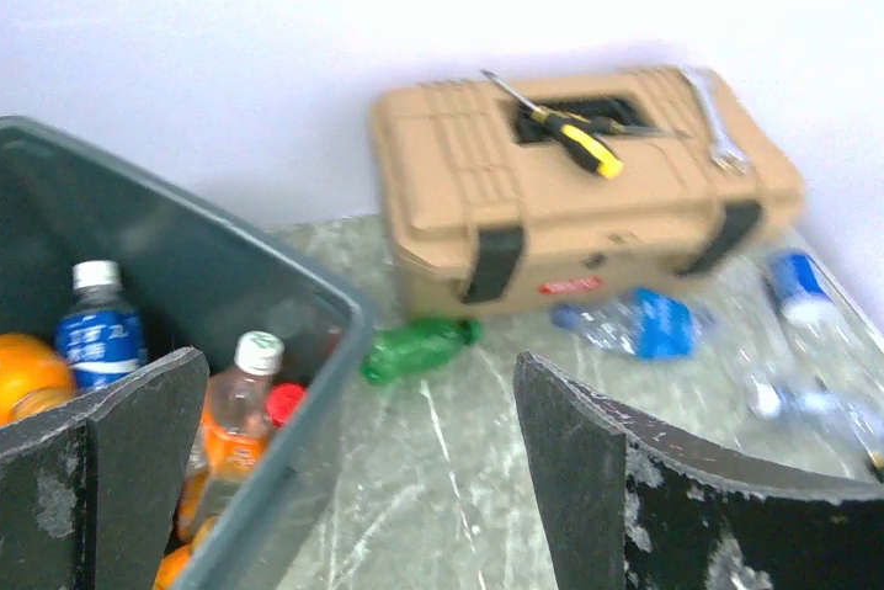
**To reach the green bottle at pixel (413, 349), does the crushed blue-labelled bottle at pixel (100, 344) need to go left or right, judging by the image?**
right

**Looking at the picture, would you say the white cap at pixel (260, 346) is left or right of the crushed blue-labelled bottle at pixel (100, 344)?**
right

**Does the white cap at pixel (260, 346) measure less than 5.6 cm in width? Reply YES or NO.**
YES

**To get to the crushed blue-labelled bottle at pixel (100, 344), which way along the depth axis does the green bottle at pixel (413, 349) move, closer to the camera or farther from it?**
closer

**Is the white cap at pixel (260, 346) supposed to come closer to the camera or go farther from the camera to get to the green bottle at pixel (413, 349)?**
farther

